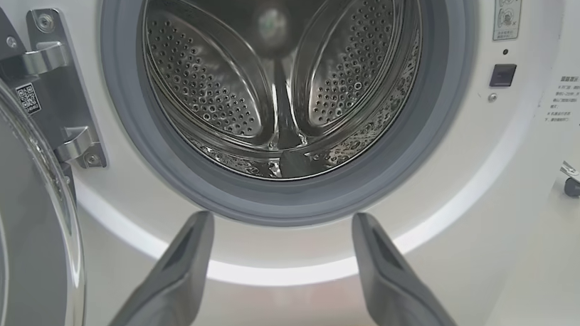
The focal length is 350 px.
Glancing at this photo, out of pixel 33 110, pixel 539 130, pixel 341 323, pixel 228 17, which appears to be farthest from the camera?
pixel 228 17

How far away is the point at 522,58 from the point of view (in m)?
0.312

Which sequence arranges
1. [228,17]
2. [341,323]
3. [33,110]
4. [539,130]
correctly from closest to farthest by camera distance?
1. [33,110]
2. [539,130]
3. [341,323]
4. [228,17]

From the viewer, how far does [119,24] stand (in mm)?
270

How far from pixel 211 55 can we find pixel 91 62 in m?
0.364

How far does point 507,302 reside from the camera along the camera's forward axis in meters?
0.648

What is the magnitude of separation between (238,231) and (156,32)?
1.264ft

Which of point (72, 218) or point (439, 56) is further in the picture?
point (439, 56)

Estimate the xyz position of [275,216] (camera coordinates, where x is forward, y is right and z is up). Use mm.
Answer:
(377, -15, -59)

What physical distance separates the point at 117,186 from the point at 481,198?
37.0cm

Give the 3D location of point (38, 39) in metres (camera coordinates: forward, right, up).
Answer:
(0.261, -0.192, 0.094)

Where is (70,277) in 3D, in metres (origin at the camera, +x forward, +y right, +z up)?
(0.182, -0.116, -0.061)

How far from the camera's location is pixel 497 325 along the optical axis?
0.603m

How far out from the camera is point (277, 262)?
408mm

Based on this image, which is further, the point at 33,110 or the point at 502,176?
the point at 502,176

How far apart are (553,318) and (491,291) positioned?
0.291 meters

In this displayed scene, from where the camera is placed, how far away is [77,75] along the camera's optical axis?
0.281m

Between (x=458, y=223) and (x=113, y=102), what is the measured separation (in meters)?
0.363

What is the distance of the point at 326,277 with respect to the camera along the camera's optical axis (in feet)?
1.332

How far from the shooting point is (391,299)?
0.236 feet

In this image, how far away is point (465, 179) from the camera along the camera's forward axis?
0.373 m

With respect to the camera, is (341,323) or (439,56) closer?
(439,56)

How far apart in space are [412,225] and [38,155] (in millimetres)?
357
